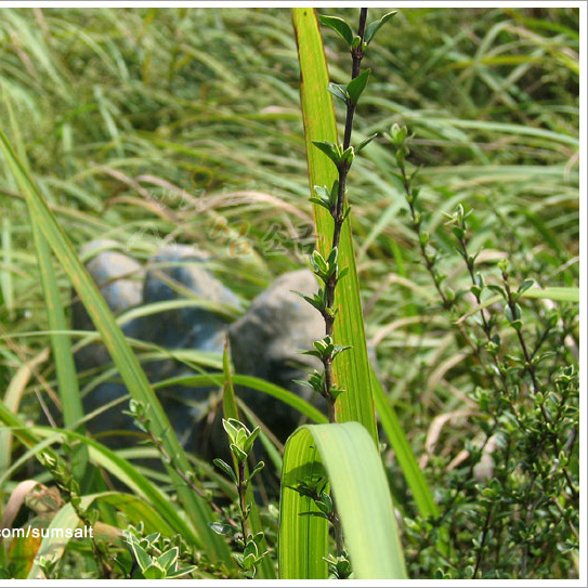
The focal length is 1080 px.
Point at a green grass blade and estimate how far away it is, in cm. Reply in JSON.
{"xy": [112, 340], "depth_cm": 62.2}
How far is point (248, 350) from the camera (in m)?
0.767
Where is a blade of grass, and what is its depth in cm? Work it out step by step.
Pixel: (328, 173)
Endpoints: (302, 8), (374, 440)
Size in the image = sqrt((374 - 302)**2 + (440 - 8)**2) = 438 px
Physical size ~ 20.7 cm
Depth = focal length * physical size / size in the image = 1080 * 20.7 / 438 = 51.0 cm
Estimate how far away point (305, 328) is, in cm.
75.2
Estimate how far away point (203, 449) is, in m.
0.775
